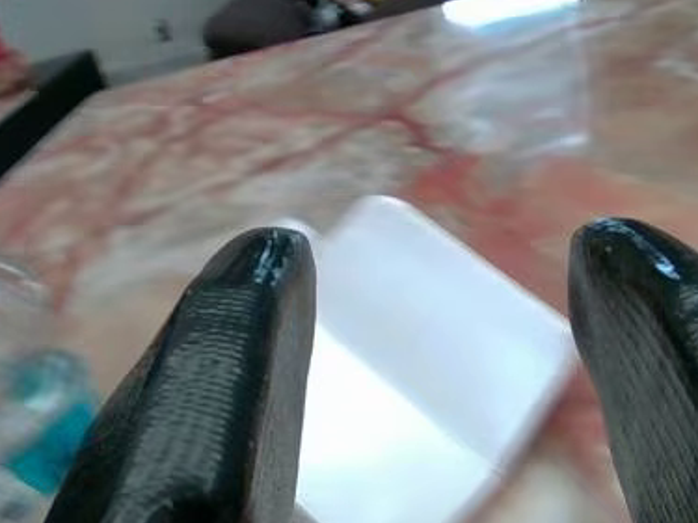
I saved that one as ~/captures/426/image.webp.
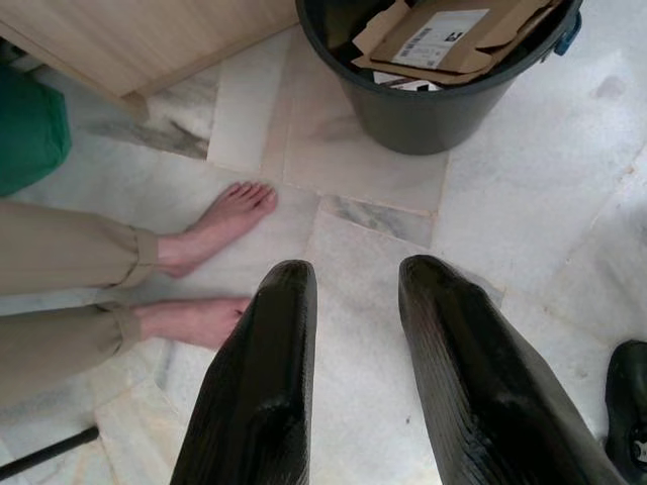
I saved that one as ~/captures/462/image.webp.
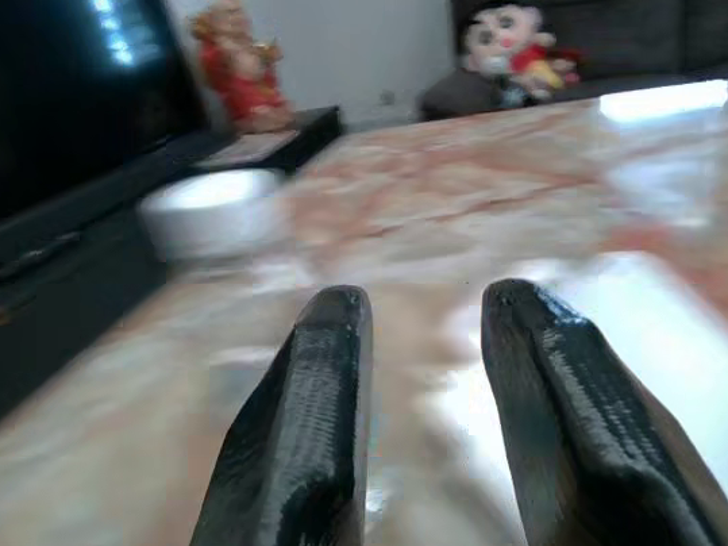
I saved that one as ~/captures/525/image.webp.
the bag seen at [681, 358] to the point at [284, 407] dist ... 17 centimetres.
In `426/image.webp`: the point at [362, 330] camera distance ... 24 centimetres.
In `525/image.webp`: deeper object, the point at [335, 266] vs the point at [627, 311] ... The point at [335, 266].
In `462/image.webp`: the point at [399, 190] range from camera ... 68 centimetres.
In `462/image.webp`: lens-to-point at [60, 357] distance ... 53 centimetres.
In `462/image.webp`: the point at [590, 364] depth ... 60 centimetres.
